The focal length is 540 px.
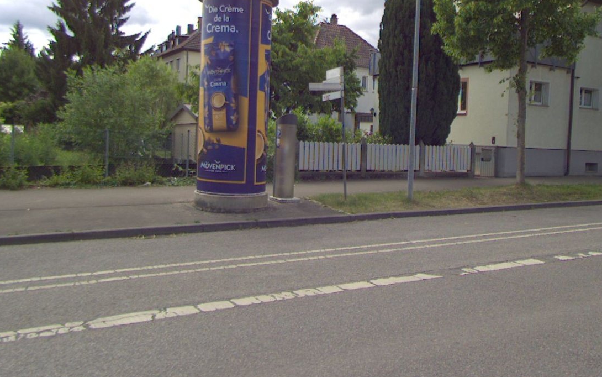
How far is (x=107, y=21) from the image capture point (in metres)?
49.9

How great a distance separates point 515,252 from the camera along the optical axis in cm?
744

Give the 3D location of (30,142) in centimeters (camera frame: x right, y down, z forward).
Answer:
(-973, -159, 1962)

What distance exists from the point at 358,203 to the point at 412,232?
2601 millimetres

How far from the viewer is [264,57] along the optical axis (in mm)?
10512

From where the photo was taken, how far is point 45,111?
56565 mm

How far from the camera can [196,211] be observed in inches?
375

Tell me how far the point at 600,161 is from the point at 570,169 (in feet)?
7.30

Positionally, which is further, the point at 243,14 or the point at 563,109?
the point at 563,109

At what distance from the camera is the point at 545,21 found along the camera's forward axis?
49.7ft

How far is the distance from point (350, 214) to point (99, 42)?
44.7m

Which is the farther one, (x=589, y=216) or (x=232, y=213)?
(x=589, y=216)

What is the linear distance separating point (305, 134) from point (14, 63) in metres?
75.4

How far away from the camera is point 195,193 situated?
10331 mm

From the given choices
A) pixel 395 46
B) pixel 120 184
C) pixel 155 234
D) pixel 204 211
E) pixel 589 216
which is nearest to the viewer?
pixel 155 234

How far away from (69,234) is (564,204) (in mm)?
11092

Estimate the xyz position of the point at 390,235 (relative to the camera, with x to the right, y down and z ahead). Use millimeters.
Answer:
(1360, 682, 8329)

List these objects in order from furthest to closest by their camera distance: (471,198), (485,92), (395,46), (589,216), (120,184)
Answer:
1. (485,92)
2. (395,46)
3. (471,198)
4. (120,184)
5. (589,216)

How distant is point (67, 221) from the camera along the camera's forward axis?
27.2 feet

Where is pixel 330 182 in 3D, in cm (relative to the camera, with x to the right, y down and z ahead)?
(76, -15, 1403)

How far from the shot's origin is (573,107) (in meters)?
21.5

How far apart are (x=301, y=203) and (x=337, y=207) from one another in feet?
2.31
